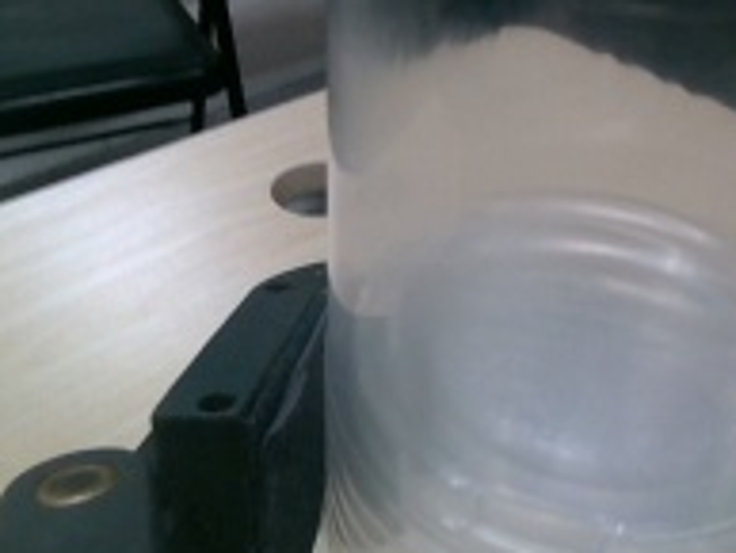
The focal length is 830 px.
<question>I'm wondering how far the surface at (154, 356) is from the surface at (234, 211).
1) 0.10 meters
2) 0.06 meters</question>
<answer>1) 0.10 meters</answer>
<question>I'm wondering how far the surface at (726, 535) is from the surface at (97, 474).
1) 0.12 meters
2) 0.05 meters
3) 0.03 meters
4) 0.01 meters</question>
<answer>2) 0.05 meters</answer>
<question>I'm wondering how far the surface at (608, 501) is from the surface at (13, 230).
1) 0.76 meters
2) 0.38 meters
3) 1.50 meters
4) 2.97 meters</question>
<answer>2) 0.38 meters</answer>
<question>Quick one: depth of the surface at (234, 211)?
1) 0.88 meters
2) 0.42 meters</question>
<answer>2) 0.42 meters</answer>
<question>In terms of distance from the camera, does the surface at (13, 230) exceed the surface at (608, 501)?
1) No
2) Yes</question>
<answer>2) Yes</answer>
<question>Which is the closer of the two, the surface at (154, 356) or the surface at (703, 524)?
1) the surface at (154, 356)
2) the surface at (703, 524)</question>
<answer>2) the surface at (703, 524)</answer>
